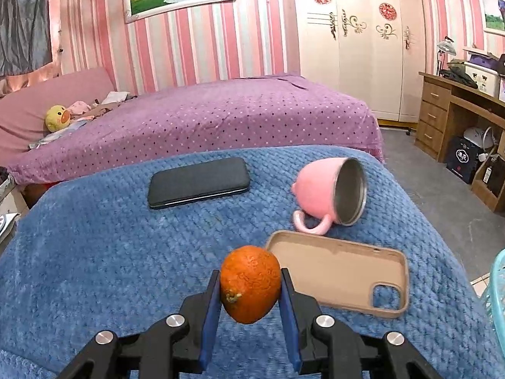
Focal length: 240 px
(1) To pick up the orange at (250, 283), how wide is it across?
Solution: About 2.7 centimetres, judging by the image.
